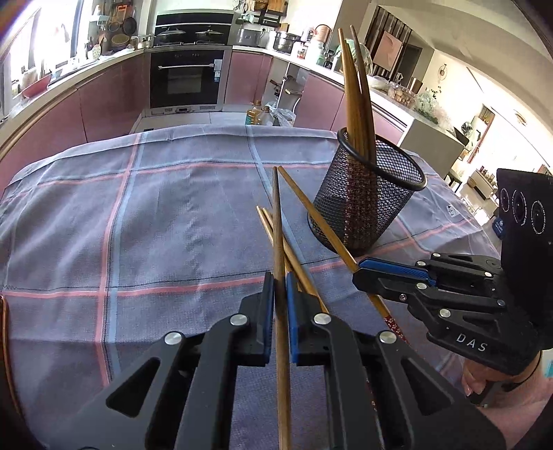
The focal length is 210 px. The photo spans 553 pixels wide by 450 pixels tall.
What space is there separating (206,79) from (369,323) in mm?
2389

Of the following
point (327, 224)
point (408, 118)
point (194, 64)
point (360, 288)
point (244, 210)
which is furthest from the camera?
point (194, 64)

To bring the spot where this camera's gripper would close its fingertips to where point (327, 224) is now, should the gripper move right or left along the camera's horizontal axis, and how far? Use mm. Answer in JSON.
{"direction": "right", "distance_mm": 38}

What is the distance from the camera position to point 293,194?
242 millimetres

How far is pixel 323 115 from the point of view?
106.1cm

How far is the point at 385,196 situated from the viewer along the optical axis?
14.7cm

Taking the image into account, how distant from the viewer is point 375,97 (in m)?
0.688

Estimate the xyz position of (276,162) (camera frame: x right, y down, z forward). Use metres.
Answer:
(-0.002, -0.083, 0.279)

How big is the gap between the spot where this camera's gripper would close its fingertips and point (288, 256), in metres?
0.053

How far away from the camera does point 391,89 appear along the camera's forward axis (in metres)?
0.794

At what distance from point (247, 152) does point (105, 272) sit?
0.740 feet

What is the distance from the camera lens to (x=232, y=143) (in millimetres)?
278

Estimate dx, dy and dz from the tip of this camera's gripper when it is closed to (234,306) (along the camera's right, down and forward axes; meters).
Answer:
(-0.032, 0.025, 0.014)

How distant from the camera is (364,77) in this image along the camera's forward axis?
0.157 m

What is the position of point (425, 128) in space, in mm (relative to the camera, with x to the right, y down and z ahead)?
(555, -359, 598)

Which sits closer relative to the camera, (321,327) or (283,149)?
(321,327)

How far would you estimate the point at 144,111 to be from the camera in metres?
1.710

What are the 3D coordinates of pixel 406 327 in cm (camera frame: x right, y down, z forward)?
(12.0, 9.7, 15.6)

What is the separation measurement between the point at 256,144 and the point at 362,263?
227mm

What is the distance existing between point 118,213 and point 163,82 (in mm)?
2254

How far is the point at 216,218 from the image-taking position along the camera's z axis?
19.3 centimetres

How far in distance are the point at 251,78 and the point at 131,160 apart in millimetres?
2239

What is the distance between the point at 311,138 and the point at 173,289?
30.6 centimetres

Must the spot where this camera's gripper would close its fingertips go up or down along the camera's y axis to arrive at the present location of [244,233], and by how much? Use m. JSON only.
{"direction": "up", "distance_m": 0.026}

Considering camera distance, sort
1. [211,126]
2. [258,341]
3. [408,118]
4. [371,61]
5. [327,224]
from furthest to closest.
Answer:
1. [371,61]
2. [408,118]
3. [211,126]
4. [327,224]
5. [258,341]

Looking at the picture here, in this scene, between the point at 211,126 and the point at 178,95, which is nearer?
the point at 211,126

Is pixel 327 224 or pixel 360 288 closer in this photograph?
pixel 360 288
